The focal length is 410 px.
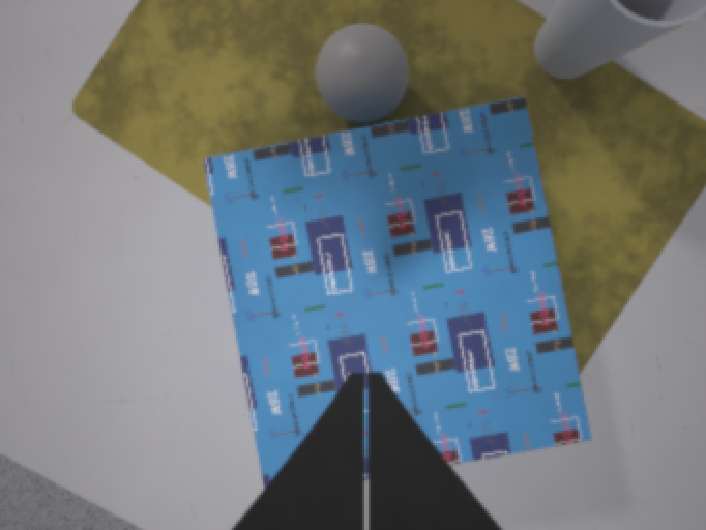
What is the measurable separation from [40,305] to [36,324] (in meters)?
0.016

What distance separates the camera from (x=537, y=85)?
0.304m

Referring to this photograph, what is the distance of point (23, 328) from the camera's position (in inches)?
13.62

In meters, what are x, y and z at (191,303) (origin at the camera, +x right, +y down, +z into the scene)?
(-0.130, 0.028, 0.337)

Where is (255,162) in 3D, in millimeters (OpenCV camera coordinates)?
(-61, -66, 251)

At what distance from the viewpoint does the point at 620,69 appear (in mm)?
299

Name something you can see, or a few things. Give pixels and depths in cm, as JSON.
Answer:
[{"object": "ball", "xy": [363, 73], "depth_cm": 24.7}, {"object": "box", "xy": [400, 282], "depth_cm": 25.5}]

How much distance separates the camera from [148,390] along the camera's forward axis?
346mm

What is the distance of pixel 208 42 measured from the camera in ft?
1.025

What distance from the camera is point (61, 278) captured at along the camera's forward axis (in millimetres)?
340

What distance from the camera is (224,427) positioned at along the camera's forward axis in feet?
1.138

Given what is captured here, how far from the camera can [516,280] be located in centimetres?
25.1

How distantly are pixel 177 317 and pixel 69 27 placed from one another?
253 mm
